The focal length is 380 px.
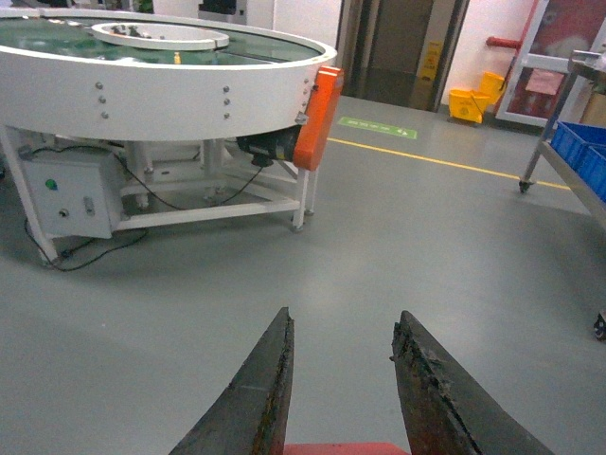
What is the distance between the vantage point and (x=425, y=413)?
79 millimetres

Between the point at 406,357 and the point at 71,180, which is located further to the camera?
the point at 71,180

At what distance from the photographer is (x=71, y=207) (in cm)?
144.6

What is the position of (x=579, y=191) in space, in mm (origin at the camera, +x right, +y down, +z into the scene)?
(1454, -244, 2015)

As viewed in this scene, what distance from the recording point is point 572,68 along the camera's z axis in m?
2.366

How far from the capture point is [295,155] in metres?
1.639

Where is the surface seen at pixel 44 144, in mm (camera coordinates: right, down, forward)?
(-1013, -352, 1434)

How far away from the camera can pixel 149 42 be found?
1607 millimetres

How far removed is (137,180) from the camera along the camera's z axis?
180.5cm

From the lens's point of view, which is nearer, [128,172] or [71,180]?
[71,180]

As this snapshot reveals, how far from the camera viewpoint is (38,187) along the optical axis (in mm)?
1390

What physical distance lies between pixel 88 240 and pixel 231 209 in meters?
0.696

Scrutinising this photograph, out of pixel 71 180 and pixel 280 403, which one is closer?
pixel 280 403

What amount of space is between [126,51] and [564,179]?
7.816ft

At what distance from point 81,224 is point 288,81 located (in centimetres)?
99.1

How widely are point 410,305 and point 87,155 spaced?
56.64 inches

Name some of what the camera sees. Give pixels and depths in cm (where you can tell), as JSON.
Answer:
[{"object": "red block", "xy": [331, 448]}, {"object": "shelf", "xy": [575, 178], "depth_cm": 210.1}]

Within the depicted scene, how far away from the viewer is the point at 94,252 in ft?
5.658
